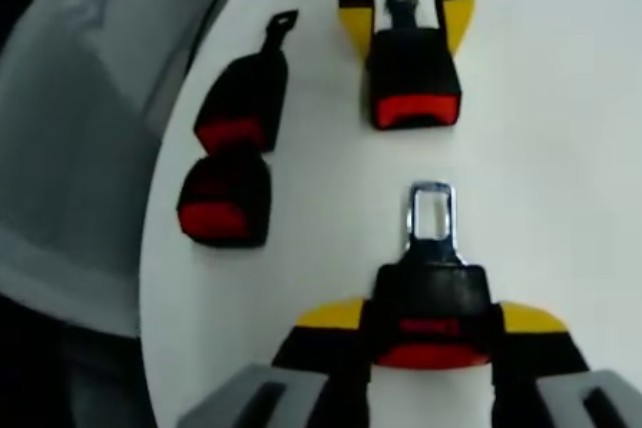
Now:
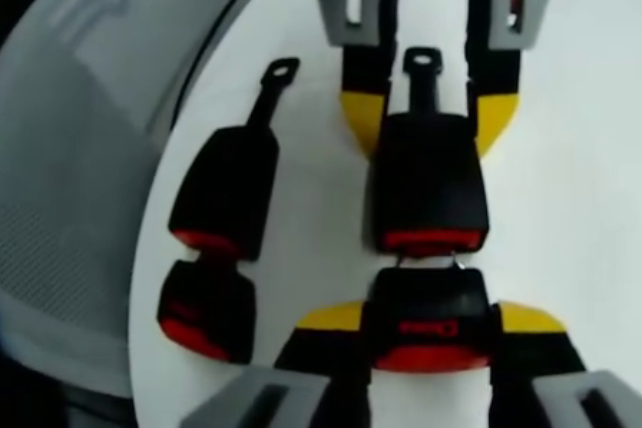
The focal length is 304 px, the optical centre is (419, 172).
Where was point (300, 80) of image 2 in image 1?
[299, 27]
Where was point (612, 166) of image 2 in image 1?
[572, 69]
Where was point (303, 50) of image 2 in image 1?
[300, 5]
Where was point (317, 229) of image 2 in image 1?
[324, 123]
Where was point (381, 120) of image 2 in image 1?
[371, 35]
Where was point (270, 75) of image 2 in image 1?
[274, 24]
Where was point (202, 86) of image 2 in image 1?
[210, 43]
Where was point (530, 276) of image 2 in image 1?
[510, 145]
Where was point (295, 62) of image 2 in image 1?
[294, 13]
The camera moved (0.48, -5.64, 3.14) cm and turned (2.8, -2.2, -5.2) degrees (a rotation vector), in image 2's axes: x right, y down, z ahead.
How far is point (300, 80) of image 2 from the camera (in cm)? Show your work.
Same point in image 1: (299, 27)
Lens distortion: too large to triangulate
Depth ~ 20.6 cm
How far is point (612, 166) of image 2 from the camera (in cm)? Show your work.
Same point in image 1: (572, 69)
Lens distortion: too large to triangulate
Depth ~ 18.0 cm
